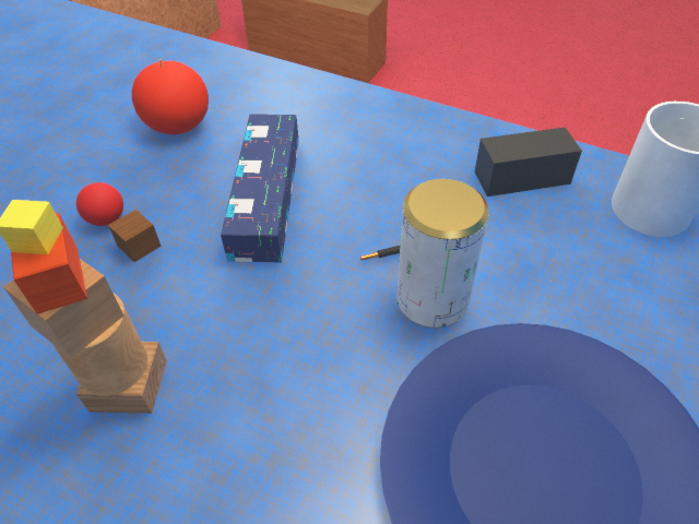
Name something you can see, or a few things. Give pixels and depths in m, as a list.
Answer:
- block [526, 161]: 0.618 m
- cube [30, 226]: 0.350 m
- box [261, 190]: 0.601 m

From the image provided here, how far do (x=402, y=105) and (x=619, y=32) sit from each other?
1823mm

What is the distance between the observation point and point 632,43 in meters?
2.14

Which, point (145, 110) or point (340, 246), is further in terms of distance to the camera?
point (145, 110)

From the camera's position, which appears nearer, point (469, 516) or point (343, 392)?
point (469, 516)

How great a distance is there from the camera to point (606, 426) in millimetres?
468

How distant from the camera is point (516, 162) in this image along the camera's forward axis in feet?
2.02

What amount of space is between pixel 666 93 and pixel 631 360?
5.789 ft

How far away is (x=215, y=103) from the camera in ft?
2.50

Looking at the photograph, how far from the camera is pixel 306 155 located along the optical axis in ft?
2.28

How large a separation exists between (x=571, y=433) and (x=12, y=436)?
42.8 centimetres

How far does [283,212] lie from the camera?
59.4 cm

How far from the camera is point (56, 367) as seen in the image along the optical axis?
518mm

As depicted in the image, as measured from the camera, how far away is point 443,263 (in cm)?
46.6

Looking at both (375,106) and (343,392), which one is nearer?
(343,392)

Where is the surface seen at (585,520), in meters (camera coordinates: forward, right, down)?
(0.422, 0.166, 0.182)

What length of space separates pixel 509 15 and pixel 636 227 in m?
1.91

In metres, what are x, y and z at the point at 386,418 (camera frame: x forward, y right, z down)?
(0.481, 0.029, 0.124)
